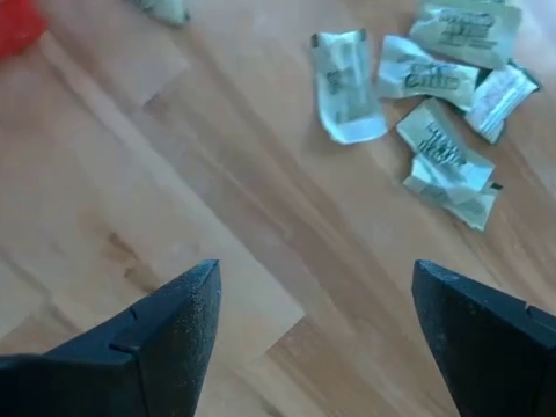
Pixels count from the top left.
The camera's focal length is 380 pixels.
The length of the pale green sachet near x=351, y=110 is what? (in cm)
Answer:
6.1 cm.
Set the gripper width for the pale green sachet near x=351, y=110: how wide is it? (in cm)
Answer:
3.0 cm.
From the camera, how far is the pale green sachet near x=351, y=110? (in cm)
Answer:
20.8 cm.
